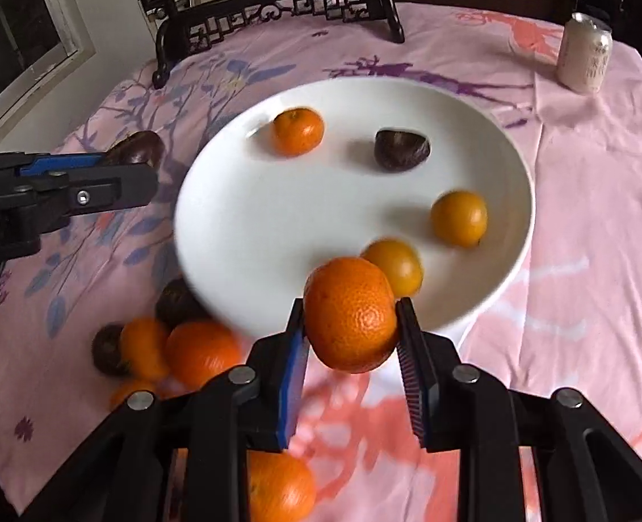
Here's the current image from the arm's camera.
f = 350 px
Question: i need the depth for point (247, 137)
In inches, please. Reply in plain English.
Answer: The z-distance from the camera to point (247, 137) is 11.5in.

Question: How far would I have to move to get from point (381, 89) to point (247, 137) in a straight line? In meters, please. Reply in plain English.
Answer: A string stretched from point (381, 89) to point (247, 137) would measure 0.130m.

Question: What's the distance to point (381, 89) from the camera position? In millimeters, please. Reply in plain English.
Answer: The range from the camera to point (381, 89) is 289mm.

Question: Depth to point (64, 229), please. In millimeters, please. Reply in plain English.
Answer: Relative to the camera, point (64, 229) sits at a depth of 311mm.

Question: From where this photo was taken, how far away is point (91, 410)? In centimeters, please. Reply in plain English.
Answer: From where the picture was taken, point (91, 410) is about 20.1cm away.

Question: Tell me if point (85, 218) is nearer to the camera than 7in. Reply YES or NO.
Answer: NO

